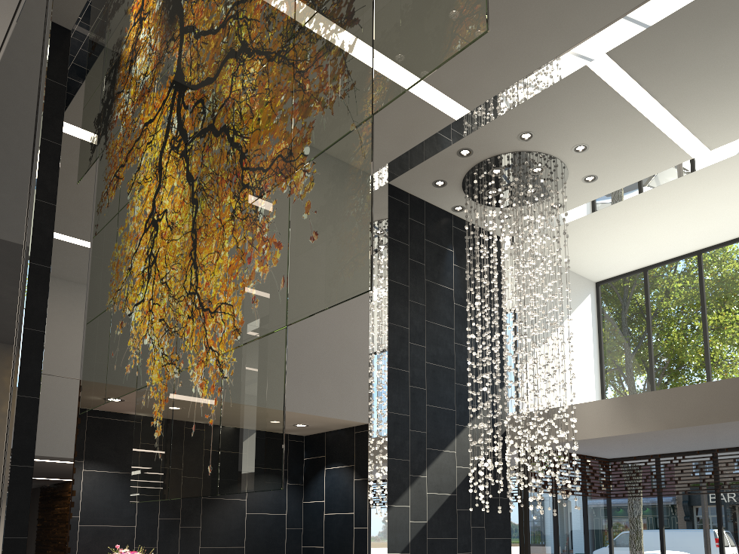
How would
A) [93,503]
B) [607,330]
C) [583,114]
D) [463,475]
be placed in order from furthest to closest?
1. [607,330]
2. [463,475]
3. [583,114]
4. [93,503]

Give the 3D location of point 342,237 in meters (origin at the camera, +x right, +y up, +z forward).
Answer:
(-0.08, 0.12, 2.15)

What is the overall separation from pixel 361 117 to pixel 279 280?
0.60 meters

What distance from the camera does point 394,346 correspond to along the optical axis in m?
8.03

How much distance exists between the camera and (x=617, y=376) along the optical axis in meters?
10.9

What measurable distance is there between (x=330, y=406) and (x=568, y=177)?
419cm

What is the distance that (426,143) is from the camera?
26.2ft

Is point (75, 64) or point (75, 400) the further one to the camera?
point (75, 64)

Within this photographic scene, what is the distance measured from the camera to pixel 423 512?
7.54 meters

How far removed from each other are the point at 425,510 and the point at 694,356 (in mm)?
5213

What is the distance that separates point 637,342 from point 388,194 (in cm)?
511

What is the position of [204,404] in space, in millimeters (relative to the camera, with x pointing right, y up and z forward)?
(-676, -513, 2626)

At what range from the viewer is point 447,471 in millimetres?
8013

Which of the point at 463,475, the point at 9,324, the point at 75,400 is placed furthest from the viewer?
the point at 463,475

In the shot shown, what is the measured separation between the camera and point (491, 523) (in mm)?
8282

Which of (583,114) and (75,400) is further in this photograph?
(583,114)

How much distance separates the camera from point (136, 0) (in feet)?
14.7

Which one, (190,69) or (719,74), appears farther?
(719,74)

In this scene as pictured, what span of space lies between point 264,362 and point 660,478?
925cm

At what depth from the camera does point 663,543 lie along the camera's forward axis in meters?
9.34

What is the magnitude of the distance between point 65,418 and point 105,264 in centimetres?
200

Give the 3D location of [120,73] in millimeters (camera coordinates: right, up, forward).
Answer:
(-1547, 1222, 4468)

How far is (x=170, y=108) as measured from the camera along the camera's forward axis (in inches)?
143
